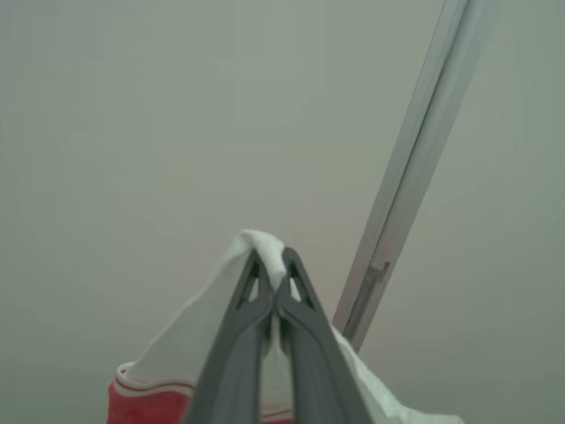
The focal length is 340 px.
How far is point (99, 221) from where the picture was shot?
0.418 meters

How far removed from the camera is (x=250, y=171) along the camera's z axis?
43.9 cm

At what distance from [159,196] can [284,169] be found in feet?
0.532

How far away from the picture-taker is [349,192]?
0.477 metres

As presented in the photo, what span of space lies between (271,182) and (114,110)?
20.0cm

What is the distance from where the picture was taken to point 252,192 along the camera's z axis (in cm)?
44.8

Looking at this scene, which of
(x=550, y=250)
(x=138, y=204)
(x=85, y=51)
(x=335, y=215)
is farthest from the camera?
(x=550, y=250)

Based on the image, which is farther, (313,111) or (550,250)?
(550,250)

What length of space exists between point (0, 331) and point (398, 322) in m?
0.597

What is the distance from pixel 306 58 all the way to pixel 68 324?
0.468m

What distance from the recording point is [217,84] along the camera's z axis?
0.401m

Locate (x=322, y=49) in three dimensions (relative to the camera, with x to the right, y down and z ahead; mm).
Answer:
(48, -194, 413)

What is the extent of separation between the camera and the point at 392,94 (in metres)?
0.448

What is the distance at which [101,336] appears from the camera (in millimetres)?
465

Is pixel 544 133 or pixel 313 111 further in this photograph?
pixel 544 133

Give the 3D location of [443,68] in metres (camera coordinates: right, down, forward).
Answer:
(0.212, -0.188, 0.452)

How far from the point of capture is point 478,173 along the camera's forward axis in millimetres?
509
